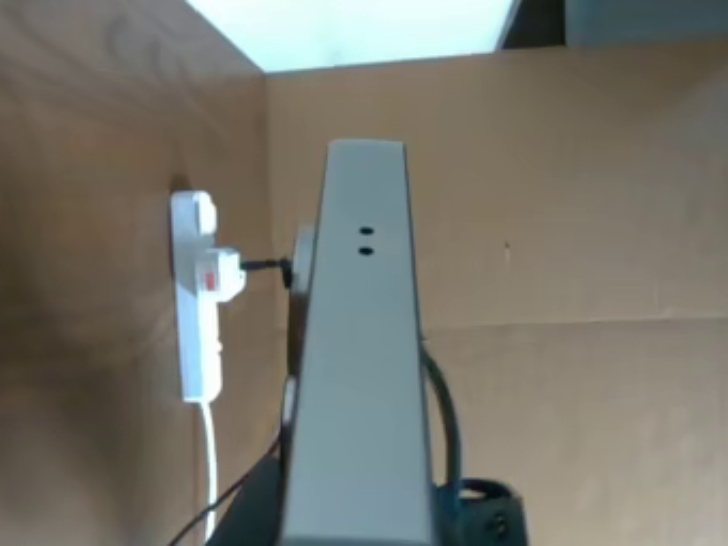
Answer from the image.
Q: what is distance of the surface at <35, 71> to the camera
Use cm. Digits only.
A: 43.4
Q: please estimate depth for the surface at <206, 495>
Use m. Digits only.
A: 0.743
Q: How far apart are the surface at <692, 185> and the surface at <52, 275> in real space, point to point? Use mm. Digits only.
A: 879
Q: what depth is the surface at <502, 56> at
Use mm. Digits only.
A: 1026
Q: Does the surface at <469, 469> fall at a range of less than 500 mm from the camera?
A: No
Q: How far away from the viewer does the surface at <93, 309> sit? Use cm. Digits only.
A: 50.4
